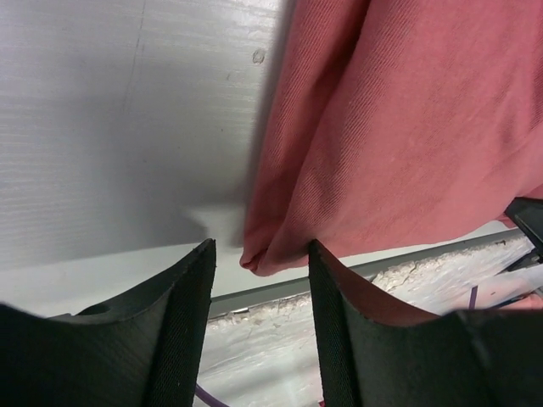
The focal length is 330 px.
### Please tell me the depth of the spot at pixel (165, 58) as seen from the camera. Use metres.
0.087 metres

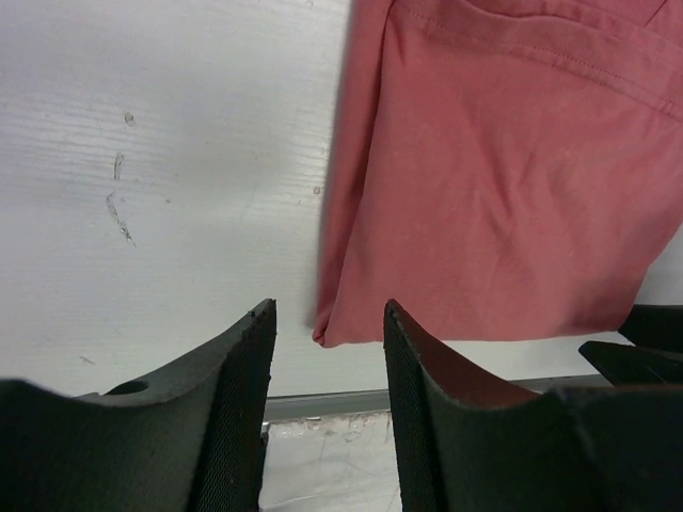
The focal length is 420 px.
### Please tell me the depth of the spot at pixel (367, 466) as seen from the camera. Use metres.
0.333 metres

